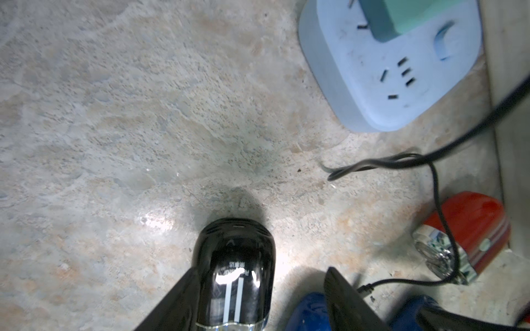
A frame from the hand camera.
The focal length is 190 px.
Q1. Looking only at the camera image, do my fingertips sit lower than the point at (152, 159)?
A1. Yes.

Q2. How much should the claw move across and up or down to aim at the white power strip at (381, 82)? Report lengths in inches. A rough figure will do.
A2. 3 in right, then 3 in up.

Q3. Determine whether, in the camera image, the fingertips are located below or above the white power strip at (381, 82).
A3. Below.

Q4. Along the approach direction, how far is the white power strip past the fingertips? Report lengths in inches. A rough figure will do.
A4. 2 in.

